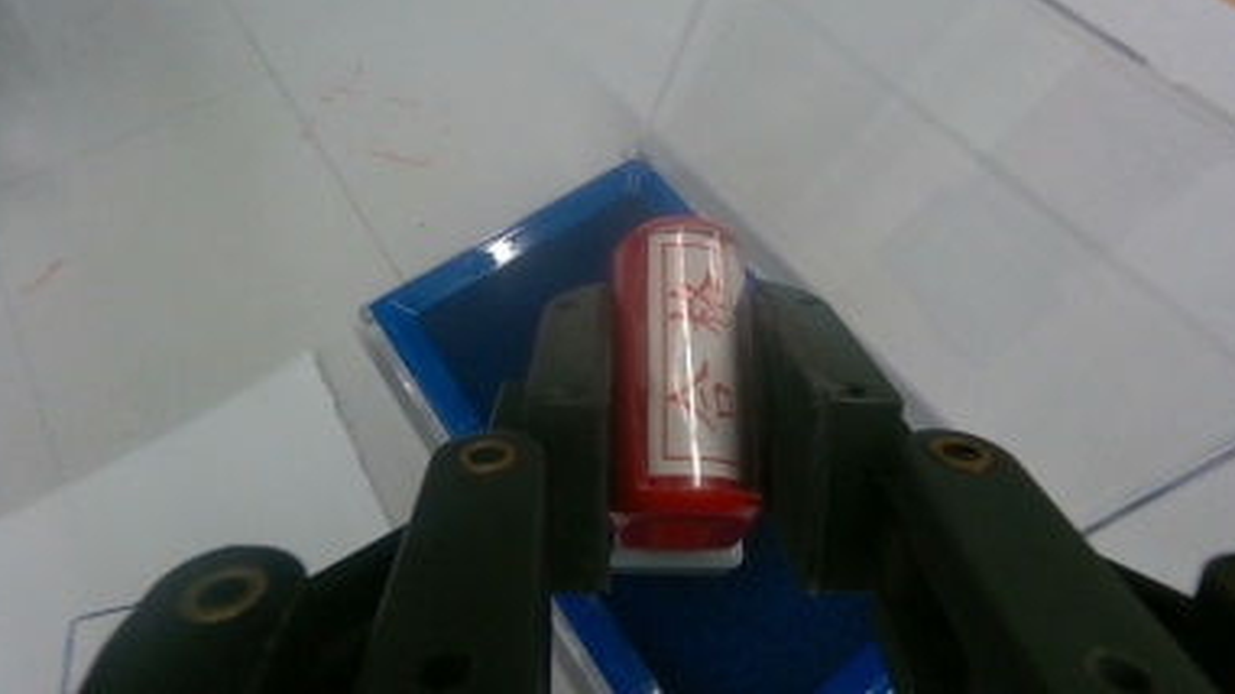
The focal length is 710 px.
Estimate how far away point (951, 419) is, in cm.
17.6
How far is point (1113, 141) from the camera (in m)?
0.218
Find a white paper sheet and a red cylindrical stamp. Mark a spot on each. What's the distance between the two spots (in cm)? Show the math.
White paper sheet: at (247, 478), depth ≈ 16.6 cm
Red cylindrical stamp: at (682, 504), depth ≈ 8.3 cm
Difference across the image ≈ 9.7 cm
Depth difference = 16.6 − 8.3 = 8.3 cm
Straight-line distance = √(difference across the image² + depth difference²) = √(9.7² + 8.3²) = 12.8 cm
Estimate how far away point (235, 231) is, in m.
0.201
